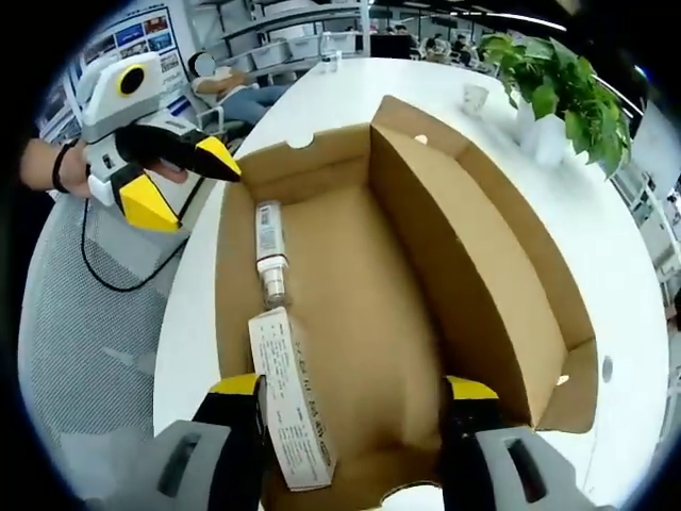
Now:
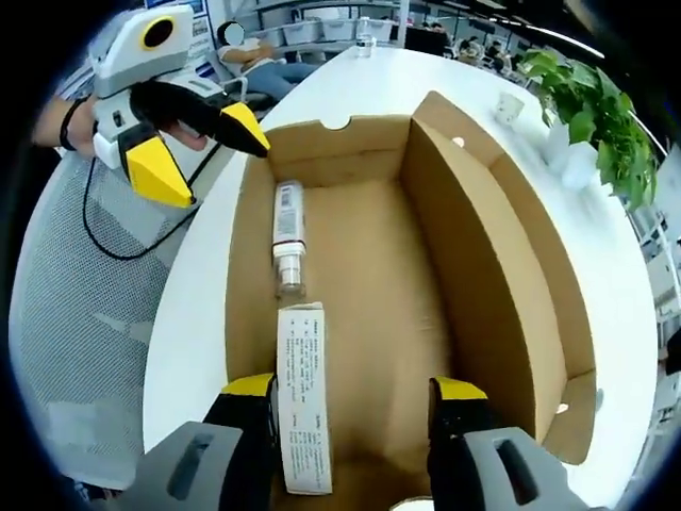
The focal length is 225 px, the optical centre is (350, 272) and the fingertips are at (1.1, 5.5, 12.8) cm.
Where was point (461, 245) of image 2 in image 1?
[430, 237]
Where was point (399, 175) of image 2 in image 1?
[368, 180]
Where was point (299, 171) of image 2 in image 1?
[275, 191]
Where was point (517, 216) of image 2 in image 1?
[492, 203]
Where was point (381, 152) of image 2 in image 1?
[348, 162]
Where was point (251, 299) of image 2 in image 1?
[240, 313]
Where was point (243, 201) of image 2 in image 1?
[224, 224]
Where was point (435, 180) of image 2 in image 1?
[400, 180]
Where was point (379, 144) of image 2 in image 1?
[344, 154]
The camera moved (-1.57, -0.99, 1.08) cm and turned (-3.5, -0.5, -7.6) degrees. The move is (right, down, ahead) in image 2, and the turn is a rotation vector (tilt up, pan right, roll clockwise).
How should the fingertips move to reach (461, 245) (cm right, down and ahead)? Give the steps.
Same point in image 1: (430, 237)
Lens distortion: too large to triangulate
Depth by eye ≈ 15.2 cm
Right of the camera ≈ 8.2 cm
Down from the camera ≈ -2.0 cm
Offset = (right, down, depth) - fingertips = (8.2, -2.0, 15.2) - (1.1, 5.5, 12.8) = (7.1, -7.5, 2.4) cm
Between the fingers? no
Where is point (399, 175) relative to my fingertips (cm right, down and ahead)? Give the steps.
Same point in image 1: (368, 180)
Lens distortion: too large to triangulate
Depth by eye ≈ 24.8 cm
Right of the camera ≈ 5.9 cm
Down from the camera ≈ -11.7 cm
Offset = (right, down, depth) - fingertips = (5.9, -11.7, 24.8) - (1.1, 5.5, 12.8) = (4.8, -17.2, 12.0) cm
Between the fingers? no
